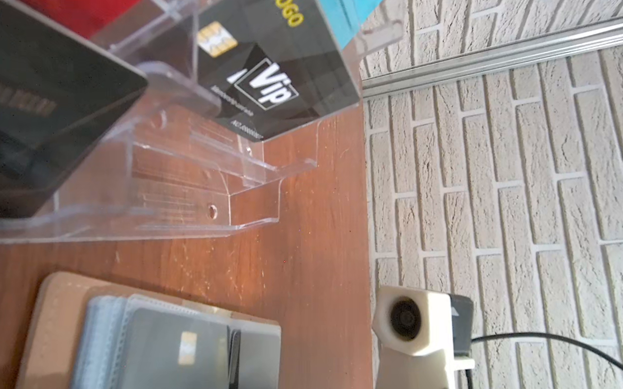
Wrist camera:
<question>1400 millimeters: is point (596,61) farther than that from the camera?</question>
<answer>No.</answer>
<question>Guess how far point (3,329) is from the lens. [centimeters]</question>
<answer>7.3 centimeters.</answer>
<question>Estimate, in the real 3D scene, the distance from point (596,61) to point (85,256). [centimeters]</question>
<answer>89.0 centimeters.</answer>
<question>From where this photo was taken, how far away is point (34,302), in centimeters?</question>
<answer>8.1 centimeters.</answer>
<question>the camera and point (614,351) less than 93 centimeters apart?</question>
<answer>Yes.</answer>
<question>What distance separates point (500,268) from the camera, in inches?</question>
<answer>26.2 inches.</answer>
